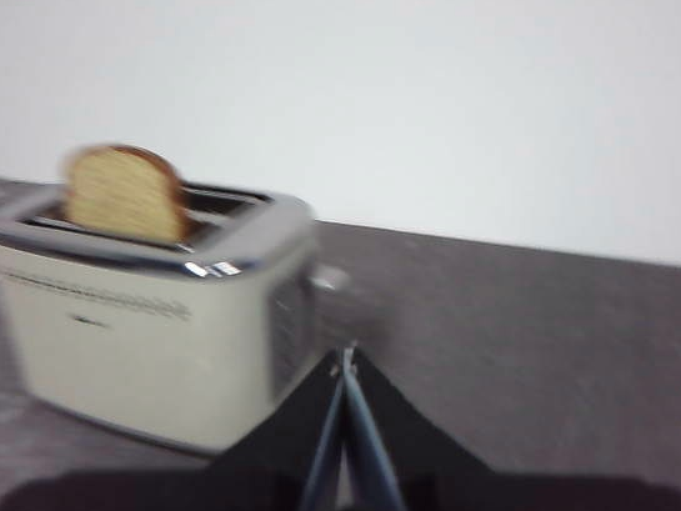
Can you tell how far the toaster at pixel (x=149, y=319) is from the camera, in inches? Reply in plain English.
The camera is separated from the toaster at pixel (x=149, y=319) by 15.5 inches.
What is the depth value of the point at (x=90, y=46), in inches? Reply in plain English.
Looking through the camera, the point at (x=90, y=46) is about 35.0 inches away.
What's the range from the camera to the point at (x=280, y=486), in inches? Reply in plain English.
Seen from the camera, the point at (x=280, y=486) lies at a depth of 2.4 inches.
